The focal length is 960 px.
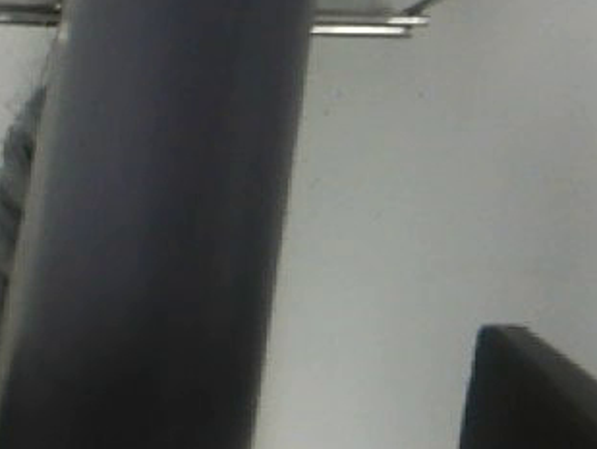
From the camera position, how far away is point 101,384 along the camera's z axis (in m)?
0.113

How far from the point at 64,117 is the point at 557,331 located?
0.159 meters

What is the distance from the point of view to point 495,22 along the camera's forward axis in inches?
9.33

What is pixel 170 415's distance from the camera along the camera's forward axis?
11.4 centimetres

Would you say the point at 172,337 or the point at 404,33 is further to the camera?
the point at 404,33

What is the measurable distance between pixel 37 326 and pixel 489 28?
0.155 m

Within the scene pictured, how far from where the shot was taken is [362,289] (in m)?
0.234

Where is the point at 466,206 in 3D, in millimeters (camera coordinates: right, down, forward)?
(40, -5, 239)

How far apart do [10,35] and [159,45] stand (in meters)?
0.103

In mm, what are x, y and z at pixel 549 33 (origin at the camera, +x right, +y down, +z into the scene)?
(61, -47, 241)

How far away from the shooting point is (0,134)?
0.210 m

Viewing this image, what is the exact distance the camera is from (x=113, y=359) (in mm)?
113

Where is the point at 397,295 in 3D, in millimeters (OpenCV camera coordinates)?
(23, 17, 236)

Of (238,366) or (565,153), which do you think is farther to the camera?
(565,153)

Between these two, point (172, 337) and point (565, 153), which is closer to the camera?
point (172, 337)

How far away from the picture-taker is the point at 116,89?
0.390 ft

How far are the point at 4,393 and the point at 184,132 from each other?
1.54 inches

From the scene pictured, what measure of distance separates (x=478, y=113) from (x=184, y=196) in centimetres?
13.6

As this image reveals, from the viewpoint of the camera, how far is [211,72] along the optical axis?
0.119m

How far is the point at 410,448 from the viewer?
24.0 centimetres

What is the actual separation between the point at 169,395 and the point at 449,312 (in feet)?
0.446
